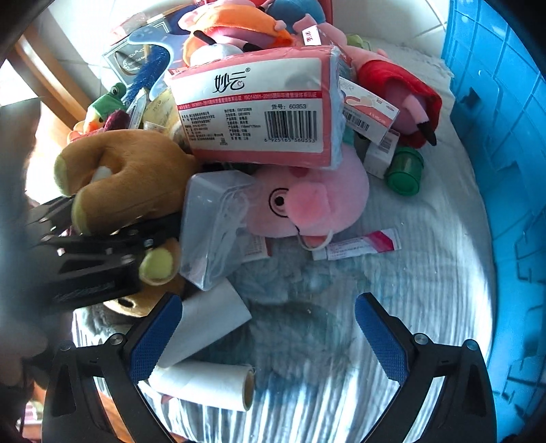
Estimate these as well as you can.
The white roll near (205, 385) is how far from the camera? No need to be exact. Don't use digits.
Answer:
one hundred forty-one millimetres
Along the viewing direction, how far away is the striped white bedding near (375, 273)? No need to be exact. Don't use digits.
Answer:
one hundred eighty-six millimetres
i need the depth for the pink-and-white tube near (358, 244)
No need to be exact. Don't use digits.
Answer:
one hundred eighty-eight millimetres
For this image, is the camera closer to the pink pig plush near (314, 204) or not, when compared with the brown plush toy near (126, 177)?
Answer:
no
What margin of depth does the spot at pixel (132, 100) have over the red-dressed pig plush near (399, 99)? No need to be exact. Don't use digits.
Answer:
one hundred twenty-eight millimetres
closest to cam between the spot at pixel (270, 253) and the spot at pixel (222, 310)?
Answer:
the spot at pixel (222, 310)
